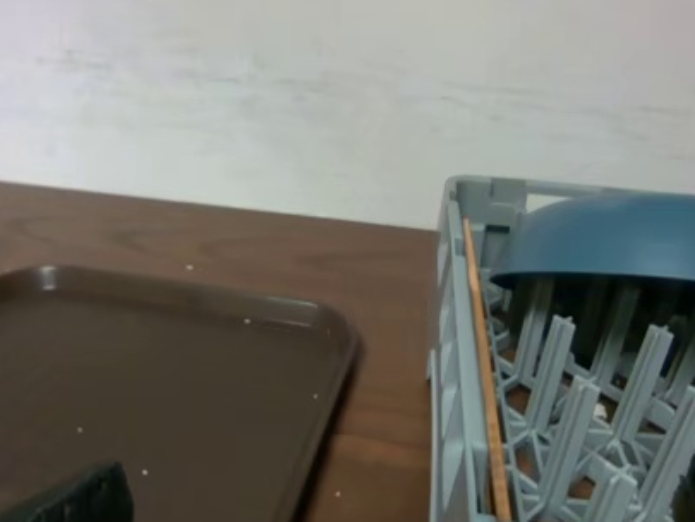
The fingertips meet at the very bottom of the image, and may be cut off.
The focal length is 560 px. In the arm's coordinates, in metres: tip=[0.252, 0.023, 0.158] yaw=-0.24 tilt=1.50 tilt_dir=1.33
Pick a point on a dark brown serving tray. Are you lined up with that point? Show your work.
Dark brown serving tray: pixel (78, 366)
Going straight down, the gripper lands: below the image
Offset right in the image ≈ -0.208 m
Offset up in the image ≈ 0.237 m
Image right, in the arm's axes = (cos(yaw), sin(yaw)) = (cos(-0.24), sin(-0.24)) = (0.971, -0.238)
Image up, in the arm's axes = (-sin(yaw), cos(yaw)) = (0.238, 0.971)
Move = offset right · image right + offset up · image up = -0.208 · (0.971, -0.238) + 0.237 · (0.238, 0.971) = (-0.146, 0.280) m
Goal = tip + move = (0.252, 0.023) + (-0.146, 0.280) = (0.106, 0.303) m
Distance to move = √((-0.146)² + 0.280²) = 0.316 m
Lined up (within 0.02 m)? 0.316 ≥ 0.02, so no
